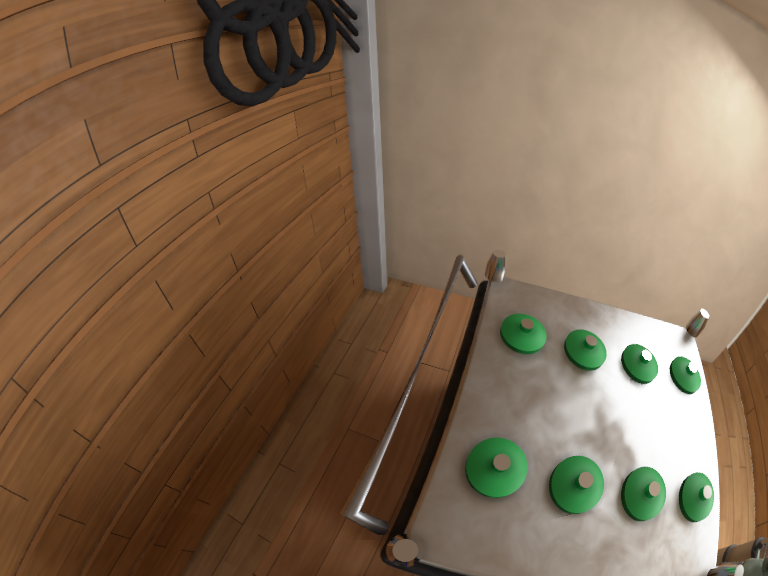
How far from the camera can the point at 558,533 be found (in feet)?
0.980

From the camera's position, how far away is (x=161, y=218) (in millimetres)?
837

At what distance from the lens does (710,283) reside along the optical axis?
1446 millimetres

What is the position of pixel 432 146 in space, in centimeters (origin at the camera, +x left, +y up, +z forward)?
(-29.8, 86.9, 182.9)

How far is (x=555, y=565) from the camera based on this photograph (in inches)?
10.45

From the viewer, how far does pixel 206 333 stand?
1.145 metres

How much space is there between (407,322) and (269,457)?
3.924ft

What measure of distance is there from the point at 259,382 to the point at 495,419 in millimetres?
1399

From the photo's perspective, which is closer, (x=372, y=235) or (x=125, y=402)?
(x=125, y=402)

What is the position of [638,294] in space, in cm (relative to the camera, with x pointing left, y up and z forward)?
(-183.6, -4.7, 181.3)

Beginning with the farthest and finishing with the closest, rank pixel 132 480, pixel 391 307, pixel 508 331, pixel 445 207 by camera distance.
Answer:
pixel 391 307
pixel 445 207
pixel 132 480
pixel 508 331

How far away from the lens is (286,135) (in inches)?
50.60

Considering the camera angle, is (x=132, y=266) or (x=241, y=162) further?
(x=241, y=162)

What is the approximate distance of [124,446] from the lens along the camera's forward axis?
788mm

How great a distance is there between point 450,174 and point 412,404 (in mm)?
1452

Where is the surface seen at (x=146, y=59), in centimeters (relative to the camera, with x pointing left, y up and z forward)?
(68.1, 65.5, 57.4)

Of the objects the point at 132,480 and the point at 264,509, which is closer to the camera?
the point at 132,480

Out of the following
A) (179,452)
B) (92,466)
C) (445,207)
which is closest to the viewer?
(92,466)

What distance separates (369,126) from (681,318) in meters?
2.654

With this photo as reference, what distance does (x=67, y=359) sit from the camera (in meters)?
0.583

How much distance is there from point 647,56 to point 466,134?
1.180 meters

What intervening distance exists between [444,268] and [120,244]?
2114 mm

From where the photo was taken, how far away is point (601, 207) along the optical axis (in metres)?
1.599
